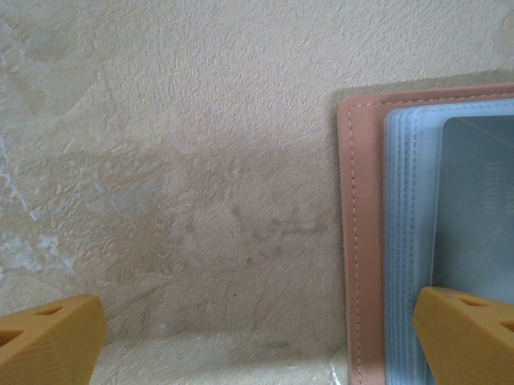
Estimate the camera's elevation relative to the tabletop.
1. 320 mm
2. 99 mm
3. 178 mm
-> 2
